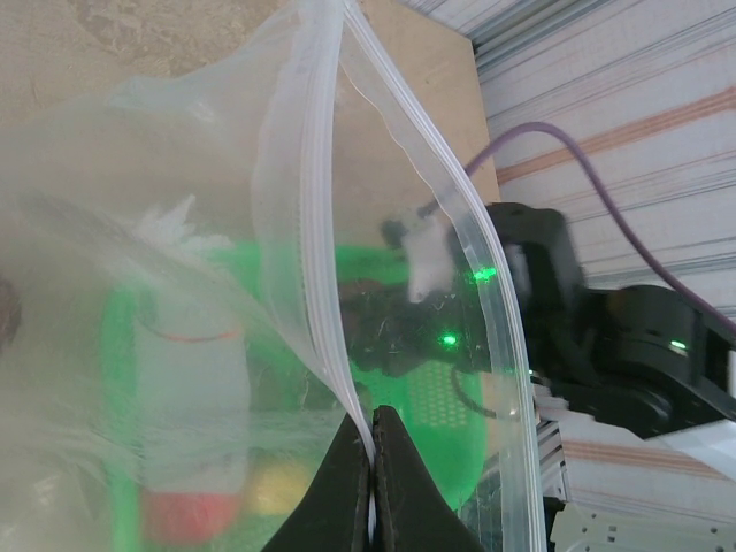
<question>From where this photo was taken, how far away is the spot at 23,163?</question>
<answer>33 cm</answer>
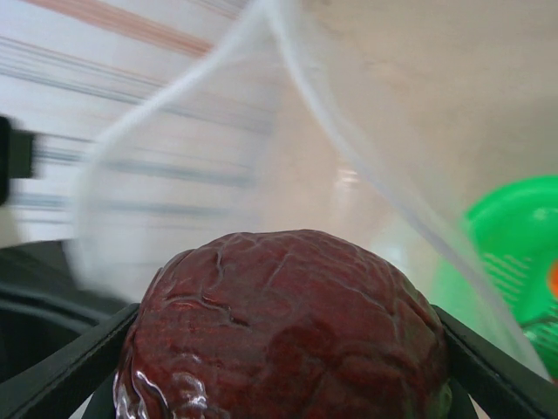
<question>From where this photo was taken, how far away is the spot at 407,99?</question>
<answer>41 cm</answer>
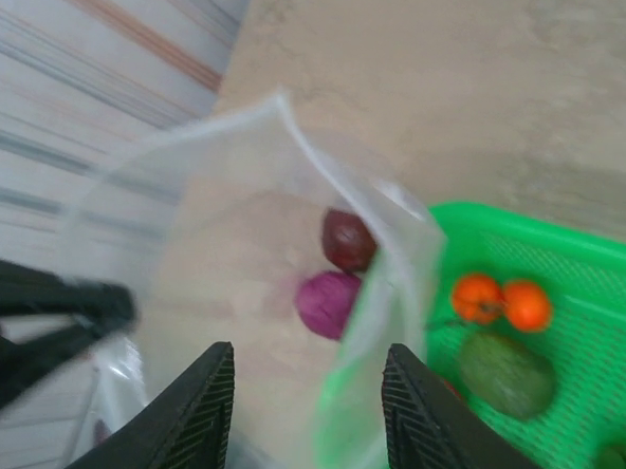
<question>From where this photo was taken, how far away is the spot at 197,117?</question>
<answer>75 cm</answer>
